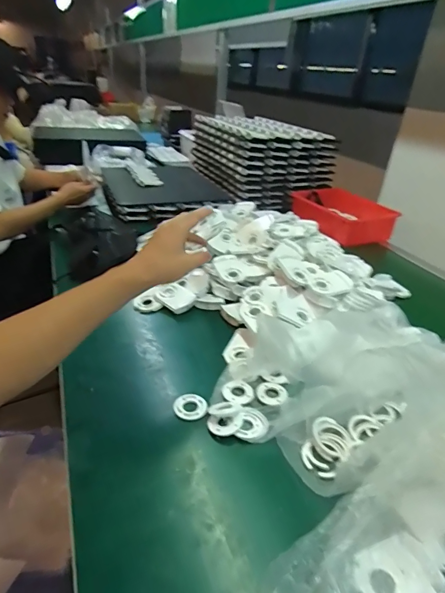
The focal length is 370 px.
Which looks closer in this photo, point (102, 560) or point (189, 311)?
point (102, 560)

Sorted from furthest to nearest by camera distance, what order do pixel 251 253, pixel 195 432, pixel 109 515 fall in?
1. pixel 251 253
2. pixel 195 432
3. pixel 109 515

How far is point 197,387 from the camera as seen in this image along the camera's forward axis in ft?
1.819

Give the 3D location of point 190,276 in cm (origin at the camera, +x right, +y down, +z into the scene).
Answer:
(-6.8, -4.2, 80.0)

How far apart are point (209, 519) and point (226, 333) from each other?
0.331m

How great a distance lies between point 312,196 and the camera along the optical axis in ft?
4.373

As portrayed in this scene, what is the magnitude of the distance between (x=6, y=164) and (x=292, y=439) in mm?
1234

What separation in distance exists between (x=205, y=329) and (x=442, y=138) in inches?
46.75

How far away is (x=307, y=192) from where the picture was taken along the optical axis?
52.65 inches

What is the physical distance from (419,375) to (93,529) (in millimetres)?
450

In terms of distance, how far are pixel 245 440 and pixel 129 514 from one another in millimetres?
158

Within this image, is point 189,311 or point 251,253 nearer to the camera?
point 189,311

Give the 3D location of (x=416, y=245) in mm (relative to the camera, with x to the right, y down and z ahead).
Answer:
(764, -199, 1476)

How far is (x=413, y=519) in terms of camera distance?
395 mm

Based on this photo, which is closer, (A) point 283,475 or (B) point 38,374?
(B) point 38,374

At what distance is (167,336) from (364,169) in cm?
129.5

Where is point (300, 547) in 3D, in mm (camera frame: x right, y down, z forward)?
(73, 234, 350)

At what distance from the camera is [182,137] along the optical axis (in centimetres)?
230.7

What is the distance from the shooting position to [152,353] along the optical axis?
0.620m

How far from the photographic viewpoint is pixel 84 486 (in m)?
0.421

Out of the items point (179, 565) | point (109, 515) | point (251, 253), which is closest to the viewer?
point (179, 565)

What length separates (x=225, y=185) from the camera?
140.9 centimetres

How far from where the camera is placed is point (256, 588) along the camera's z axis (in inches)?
13.30
